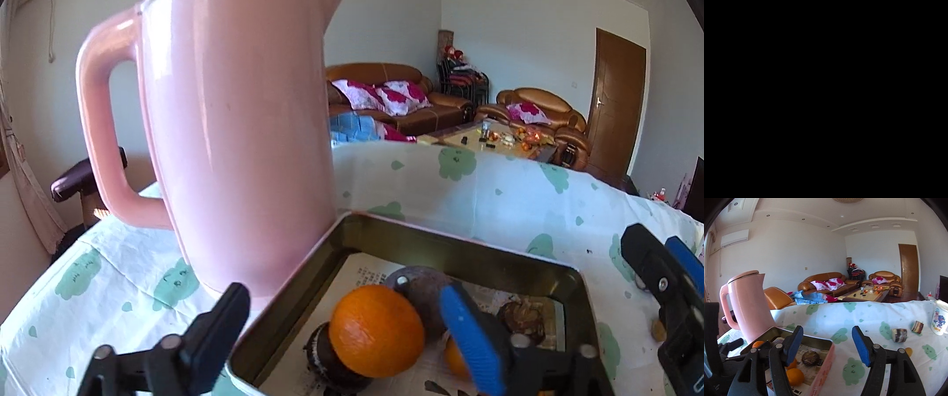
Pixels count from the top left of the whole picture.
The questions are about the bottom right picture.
What's the distance to point x=803, y=239 from the camera position? Round it.

8 ft

I need to know: is the cloud-patterned tablecloth @ x=856, y=316 over 1.3 ft from the camera? Write 1 for yes and 0 for no.

0

Pick the farther one: point x=871, y=275 or point x=789, y=265.

point x=871, y=275

What's the straight distance from point x=807, y=297 over to the cloud-patterned tablecloth @ x=856, y=316? Round it.

4 ft

Using depth, how far is point x=789, y=265 from point x=803, y=239? Round it.

4 ft

distance from point x=886, y=278 to point x=871, y=357? Round it.

12 ft

Could you estimate how far point x=827, y=334 is from the camera? Round it.

1 ft

